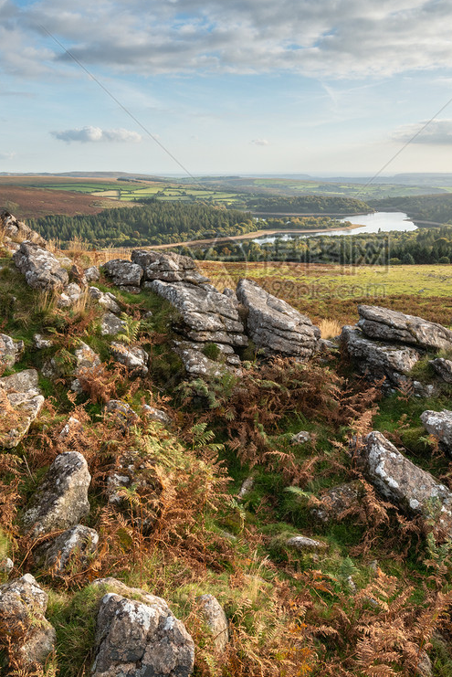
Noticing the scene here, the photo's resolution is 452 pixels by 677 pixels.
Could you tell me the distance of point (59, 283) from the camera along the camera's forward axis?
40.1ft

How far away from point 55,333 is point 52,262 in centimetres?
256

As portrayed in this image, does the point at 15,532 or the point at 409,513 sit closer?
the point at 15,532

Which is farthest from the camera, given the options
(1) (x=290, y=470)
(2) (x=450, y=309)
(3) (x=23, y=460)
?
(2) (x=450, y=309)

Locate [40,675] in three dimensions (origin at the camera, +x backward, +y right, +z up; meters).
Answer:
(-4.92, -1.62, -2.99)

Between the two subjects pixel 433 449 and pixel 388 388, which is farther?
pixel 388 388

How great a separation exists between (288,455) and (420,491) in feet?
9.30

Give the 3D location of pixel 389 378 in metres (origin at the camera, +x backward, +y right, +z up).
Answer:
(-13.02, 4.83, -1.11)

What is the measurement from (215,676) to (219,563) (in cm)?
251

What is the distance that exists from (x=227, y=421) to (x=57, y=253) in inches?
318

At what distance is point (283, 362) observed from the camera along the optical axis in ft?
41.6

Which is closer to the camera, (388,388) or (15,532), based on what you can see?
(15,532)

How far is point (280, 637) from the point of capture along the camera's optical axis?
5.85 m

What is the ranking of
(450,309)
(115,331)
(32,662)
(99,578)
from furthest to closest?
(450,309)
(115,331)
(99,578)
(32,662)

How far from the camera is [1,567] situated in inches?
249

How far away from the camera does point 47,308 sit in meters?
11.6

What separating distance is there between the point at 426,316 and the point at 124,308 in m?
24.8

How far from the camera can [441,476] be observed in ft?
32.0

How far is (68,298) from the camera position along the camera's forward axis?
1201cm

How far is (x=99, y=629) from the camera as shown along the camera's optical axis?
5546mm

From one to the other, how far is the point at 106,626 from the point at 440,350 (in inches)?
455

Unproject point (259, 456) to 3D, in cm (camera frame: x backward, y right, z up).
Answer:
(-1074, 85, -256)

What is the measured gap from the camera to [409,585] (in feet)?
26.6
